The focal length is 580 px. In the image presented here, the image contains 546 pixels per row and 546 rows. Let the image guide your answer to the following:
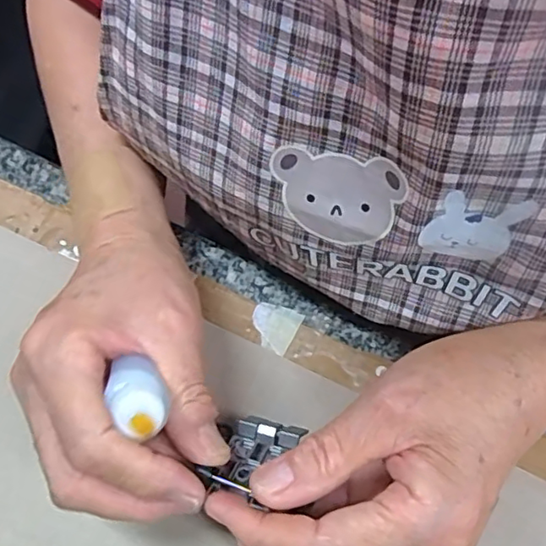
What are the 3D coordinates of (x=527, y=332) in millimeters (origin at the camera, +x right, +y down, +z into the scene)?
(100, 24, 225)

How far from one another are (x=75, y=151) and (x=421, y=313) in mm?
188

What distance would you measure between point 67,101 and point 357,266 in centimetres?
18.4

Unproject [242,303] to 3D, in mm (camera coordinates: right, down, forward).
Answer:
(-15, 17, 304)

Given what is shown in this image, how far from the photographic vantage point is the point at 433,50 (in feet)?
0.54

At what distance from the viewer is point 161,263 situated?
24.6 cm

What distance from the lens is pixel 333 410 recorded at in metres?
0.27

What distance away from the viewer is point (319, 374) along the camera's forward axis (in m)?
0.28

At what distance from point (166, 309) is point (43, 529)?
0.396ft

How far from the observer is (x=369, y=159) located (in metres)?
0.21

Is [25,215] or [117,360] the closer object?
[117,360]

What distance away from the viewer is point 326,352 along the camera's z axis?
0.934 ft

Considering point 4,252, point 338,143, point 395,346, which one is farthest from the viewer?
point 4,252

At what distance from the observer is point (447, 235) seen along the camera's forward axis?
0.22m

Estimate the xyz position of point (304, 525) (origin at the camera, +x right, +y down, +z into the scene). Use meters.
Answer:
(0.011, 0.086, 0.189)

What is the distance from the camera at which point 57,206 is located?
35.0 centimetres

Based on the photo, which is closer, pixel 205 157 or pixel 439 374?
pixel 439 374

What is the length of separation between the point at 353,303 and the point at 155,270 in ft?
0.30

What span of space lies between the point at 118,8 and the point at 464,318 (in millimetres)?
184

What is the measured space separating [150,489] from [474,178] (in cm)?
15.2

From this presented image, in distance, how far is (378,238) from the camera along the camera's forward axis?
22.7 cm

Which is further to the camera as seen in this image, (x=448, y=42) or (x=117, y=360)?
(x=117, y=360)

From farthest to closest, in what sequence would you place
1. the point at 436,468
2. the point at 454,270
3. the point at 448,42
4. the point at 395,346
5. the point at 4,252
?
the point at 4,252, the point at 395,346, the point at 454,270, the point at 436,468, the point at 448,42
